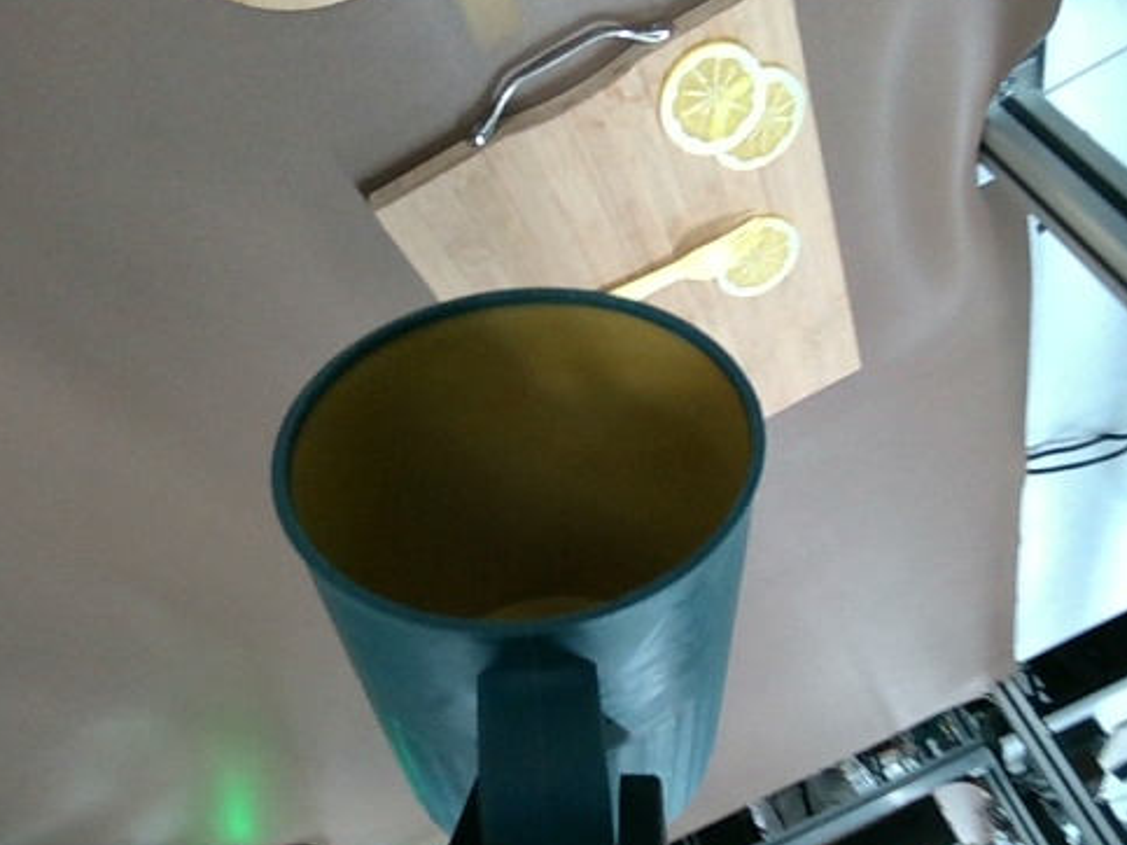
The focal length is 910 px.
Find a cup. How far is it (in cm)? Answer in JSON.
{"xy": [535, 577], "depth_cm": 23.4}
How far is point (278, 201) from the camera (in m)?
0.457
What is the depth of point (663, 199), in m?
0.520
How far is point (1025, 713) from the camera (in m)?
1.532
